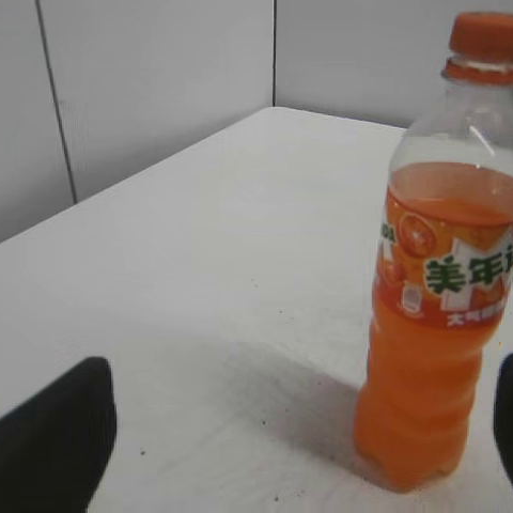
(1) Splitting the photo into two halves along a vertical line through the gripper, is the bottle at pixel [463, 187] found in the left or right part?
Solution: right
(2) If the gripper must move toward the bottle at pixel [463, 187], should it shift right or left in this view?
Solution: right
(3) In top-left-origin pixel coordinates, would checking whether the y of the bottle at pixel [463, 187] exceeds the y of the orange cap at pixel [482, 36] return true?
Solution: yes
